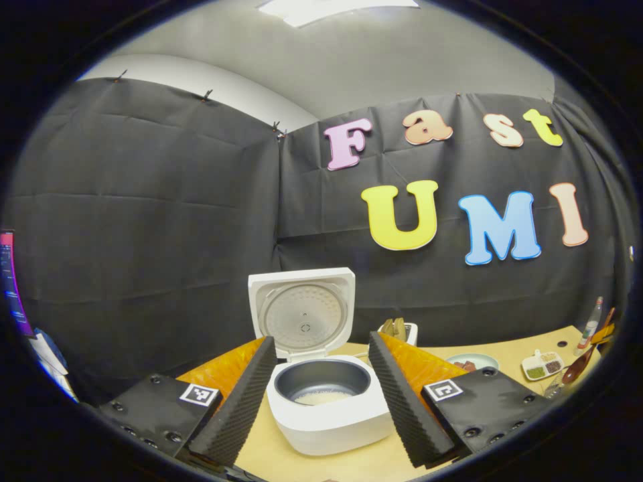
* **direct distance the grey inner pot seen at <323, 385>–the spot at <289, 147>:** 1535 mm
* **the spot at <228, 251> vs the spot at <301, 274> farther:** The spot at <228, 251>
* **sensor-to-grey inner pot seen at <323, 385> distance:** 477 mm
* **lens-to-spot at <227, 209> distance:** 1023 mm
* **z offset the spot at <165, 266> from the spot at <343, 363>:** 229 mm
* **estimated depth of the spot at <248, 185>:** 1166 mm
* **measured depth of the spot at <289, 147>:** 1379 mm
